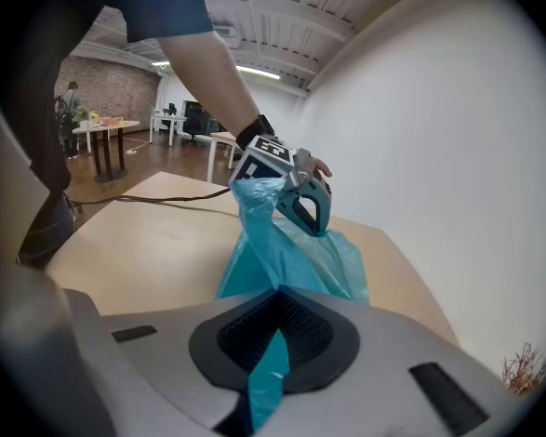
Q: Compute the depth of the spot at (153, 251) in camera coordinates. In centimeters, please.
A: 20.4
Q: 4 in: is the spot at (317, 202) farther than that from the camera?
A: yes
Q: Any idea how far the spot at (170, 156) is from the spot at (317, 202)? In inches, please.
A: 138.4
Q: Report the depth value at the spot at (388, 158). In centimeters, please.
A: 65.1
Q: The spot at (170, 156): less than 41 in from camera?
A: no
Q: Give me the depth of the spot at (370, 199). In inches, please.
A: 29.8
